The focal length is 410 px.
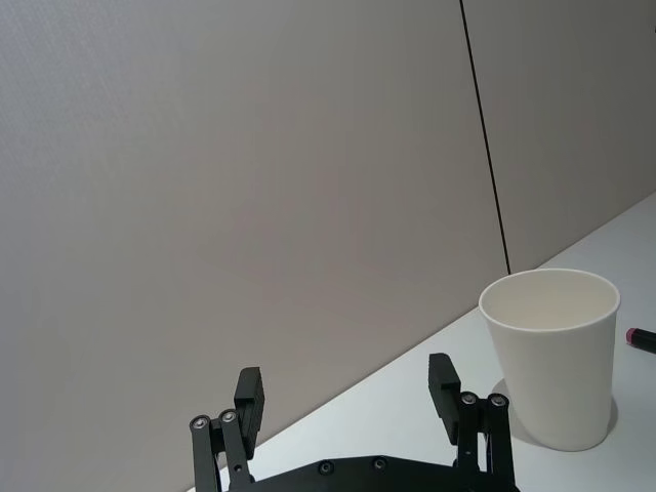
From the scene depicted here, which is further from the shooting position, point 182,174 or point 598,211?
point 598,211

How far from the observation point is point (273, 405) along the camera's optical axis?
38.5 centimetres

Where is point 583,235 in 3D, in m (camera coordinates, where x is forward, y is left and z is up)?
(0.592, -0.376, 0.006)

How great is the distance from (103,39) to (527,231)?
0.51m

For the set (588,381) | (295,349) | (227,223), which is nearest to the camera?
(588,381)

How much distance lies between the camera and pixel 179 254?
33.0 cm

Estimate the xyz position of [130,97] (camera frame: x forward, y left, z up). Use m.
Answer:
(0.299, 0.149, 0.106)

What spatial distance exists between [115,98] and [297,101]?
147 millimetres

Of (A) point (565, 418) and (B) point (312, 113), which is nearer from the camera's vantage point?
(A) point (565, 418)

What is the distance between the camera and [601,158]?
583mm

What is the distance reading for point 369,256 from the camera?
0.42 meters

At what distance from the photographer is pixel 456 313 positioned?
490mm

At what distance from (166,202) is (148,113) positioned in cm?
6.9

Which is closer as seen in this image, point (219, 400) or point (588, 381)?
point (588, 381)

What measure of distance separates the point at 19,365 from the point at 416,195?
377mm

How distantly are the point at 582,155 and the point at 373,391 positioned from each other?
441mm

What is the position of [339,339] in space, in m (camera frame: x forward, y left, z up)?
(0.414, -0.010, -0.103)

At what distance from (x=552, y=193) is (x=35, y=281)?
582mm

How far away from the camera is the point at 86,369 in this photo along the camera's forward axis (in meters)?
0.31

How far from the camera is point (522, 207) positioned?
0.52 m

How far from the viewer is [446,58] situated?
432 mm

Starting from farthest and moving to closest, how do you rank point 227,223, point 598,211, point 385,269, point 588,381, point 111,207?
1. point 598,211
2. point 385,269
3. point 227,223
4. point 111,207
5. point 588,381

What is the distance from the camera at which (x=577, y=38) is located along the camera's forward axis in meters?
0.52
